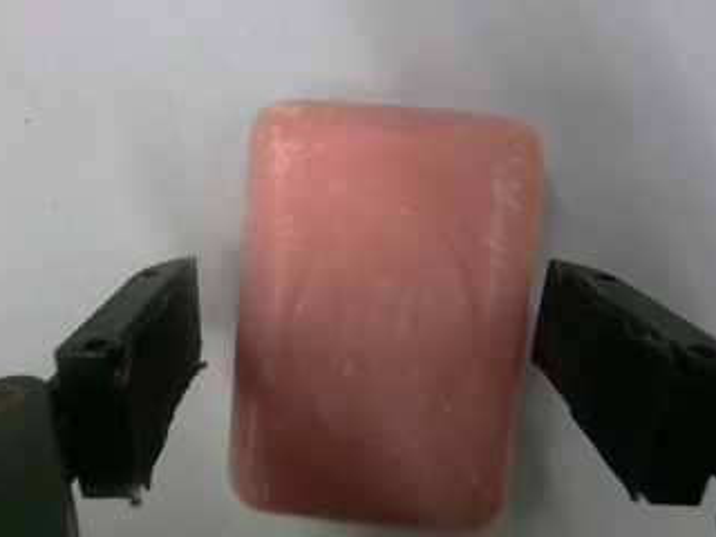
Which is at less depth: the point at (41, 289) or the point at (638, 479)?
The point at (638, 479) is closer to the camera.
Tell me whether the pink soap at pixel (388, 309) is closer to the camera than the point at (83, 262). Return a boolean.
True
Could you estimate how far the point at (699, 432) is from the camera? Answer in meters.
0.067 meters from the camera.
How far does the camera sit from the point at (323, 515)? Answer in meters.
I'd say 0.091 meters.
